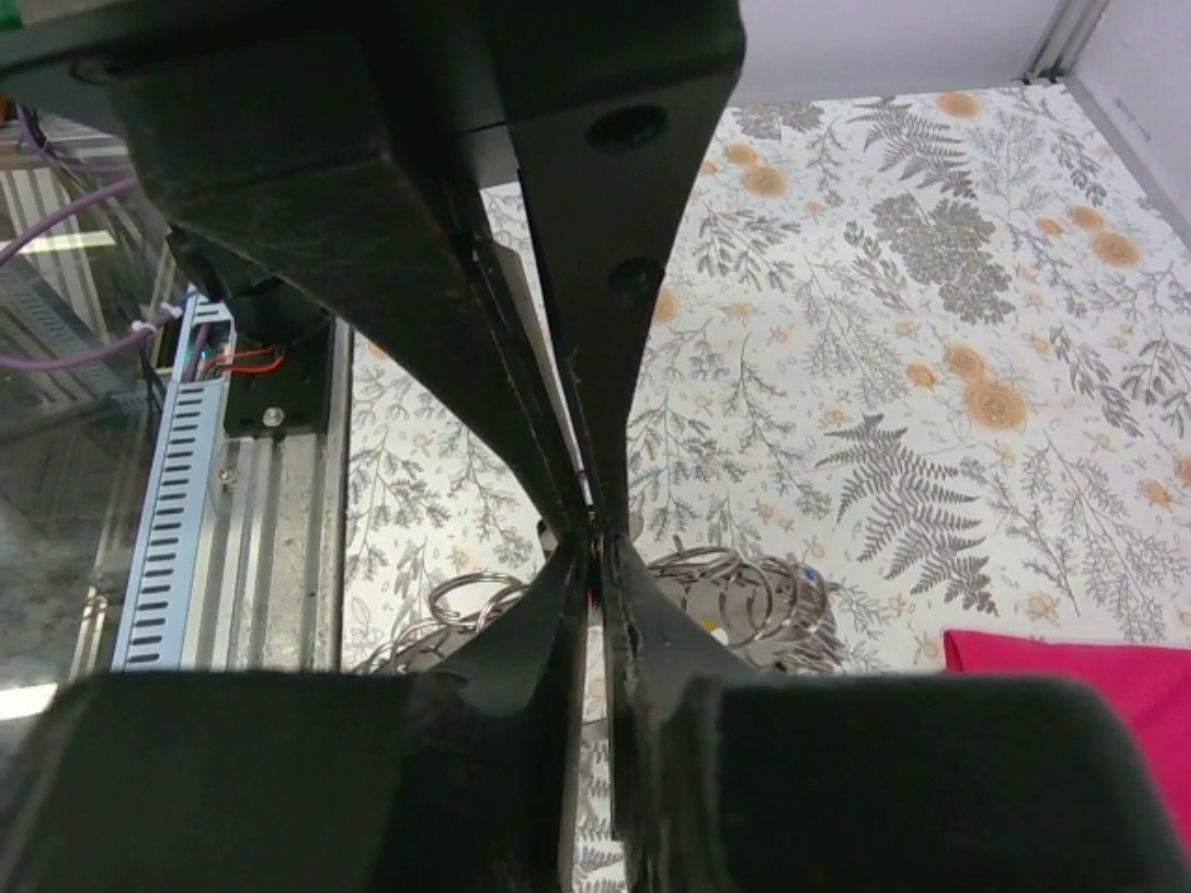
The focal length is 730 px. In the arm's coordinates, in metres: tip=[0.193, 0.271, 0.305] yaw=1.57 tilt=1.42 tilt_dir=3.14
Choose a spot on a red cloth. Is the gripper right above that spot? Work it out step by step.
Red cloth: pixel (1143, 679)
Spot straight below the gripper: (598, 545)
Offset right in the picture ≈ 0.317 m
Offset up in the picture ≈ 0.043 m (measured in the arm's xy plane; from this camera angle, the point appears below the landing spot)
Picture right, in the arm's axes = (cos(yaw), sin(yaw)) = (cos(1.57), sin(1.57)) = (0.001, 1.000)
Picture up, in the arm's axes = (-sin(yaw), cos(yaw)) = (-1.000, 0.001)
Move = offset right * picture right + offset up * picture up = 0.317 * (0.001, 1.000) + 0.043 * (-1.000, 0.001) = (-0.043, 0.317) m
New position = tip + move = (0.193, 0.271) + (-0.043, 0.317) = (0.150, 0.588) m
Length of the move = sqrt((-0.043)^2 + 0.317^2) = 0.320 m
Lined up (within 0.02 m)? 0.320 >= 0.02, so no
